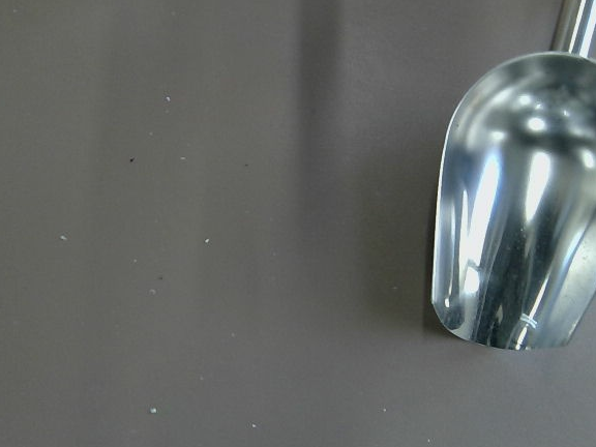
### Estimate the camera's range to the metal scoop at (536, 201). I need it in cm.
24.4

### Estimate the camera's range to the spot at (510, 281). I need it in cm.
24.4

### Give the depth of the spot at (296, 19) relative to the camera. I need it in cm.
29.7

